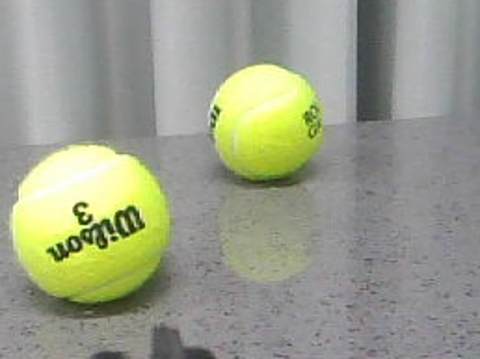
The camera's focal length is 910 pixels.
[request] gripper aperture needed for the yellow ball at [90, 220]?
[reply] A grasp on the yellow ball at [90, 220] requires a jaw opening of about 2.6 inches.
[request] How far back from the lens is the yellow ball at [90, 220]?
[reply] The yellow ball at [90, 220] is at a depth of 14.5 inches.
